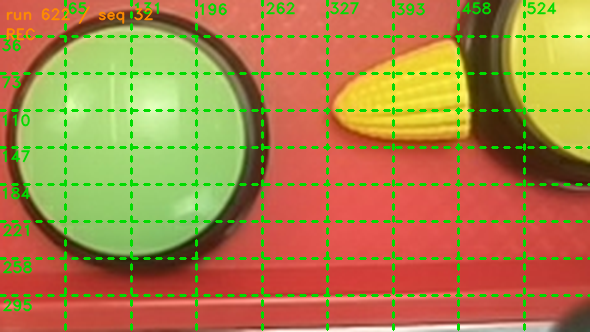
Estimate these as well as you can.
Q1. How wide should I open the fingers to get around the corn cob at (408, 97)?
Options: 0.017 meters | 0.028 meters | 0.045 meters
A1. 0.028 meters

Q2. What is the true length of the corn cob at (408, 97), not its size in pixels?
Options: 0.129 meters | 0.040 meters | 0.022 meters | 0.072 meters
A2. 0.040 meters

